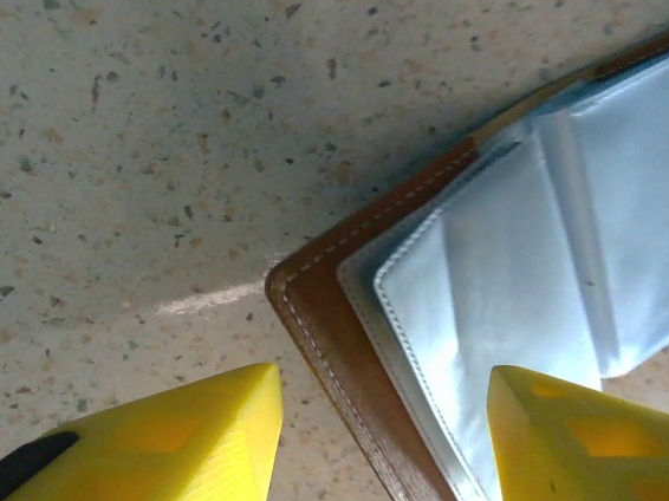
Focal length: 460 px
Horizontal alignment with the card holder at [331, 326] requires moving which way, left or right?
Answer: Left.
